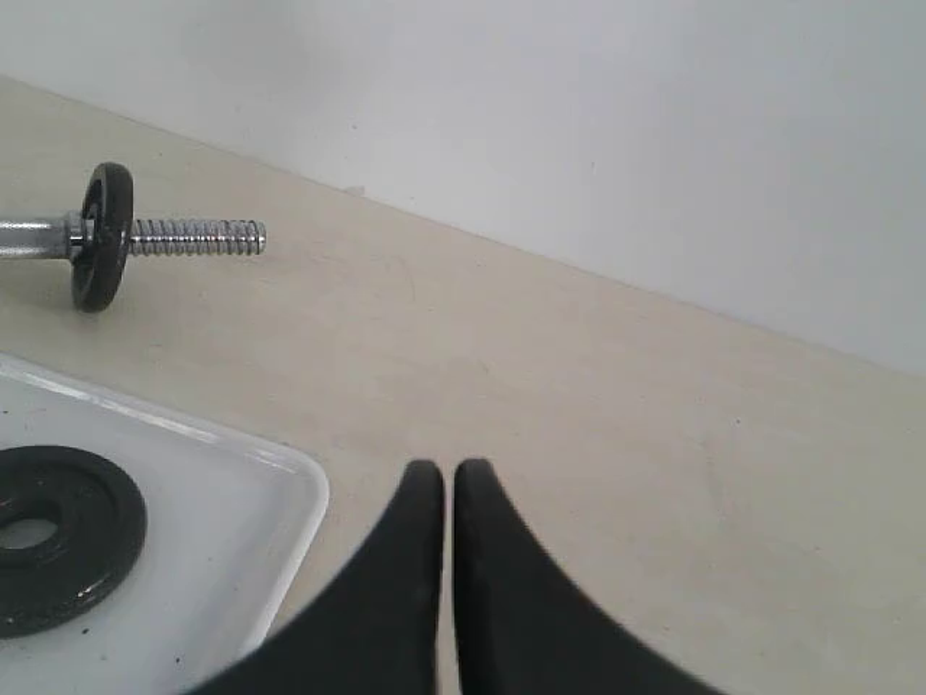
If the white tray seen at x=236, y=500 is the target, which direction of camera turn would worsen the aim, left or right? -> right
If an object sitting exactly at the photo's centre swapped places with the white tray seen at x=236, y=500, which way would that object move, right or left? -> left
